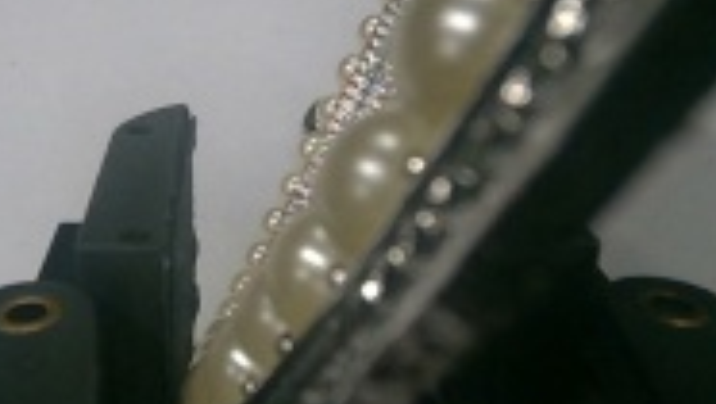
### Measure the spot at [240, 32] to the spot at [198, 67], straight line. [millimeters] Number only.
14

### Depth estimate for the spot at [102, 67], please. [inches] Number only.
7.4

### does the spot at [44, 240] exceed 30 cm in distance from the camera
No

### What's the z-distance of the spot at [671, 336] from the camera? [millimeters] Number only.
72

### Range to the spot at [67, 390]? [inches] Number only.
2.3

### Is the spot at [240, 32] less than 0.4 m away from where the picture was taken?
Yes

